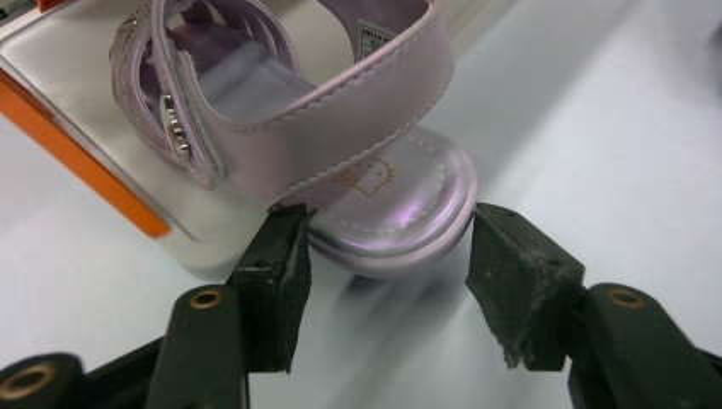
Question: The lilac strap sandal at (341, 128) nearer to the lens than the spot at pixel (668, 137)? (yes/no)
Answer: Yes.

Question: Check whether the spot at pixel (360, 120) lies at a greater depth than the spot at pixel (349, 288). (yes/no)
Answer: No.

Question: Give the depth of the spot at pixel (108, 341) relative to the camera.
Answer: Roughly 5 inches from the viewpoint.

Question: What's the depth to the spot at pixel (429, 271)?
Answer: The spot at pixel (429, 271) sits about 5 inches away.

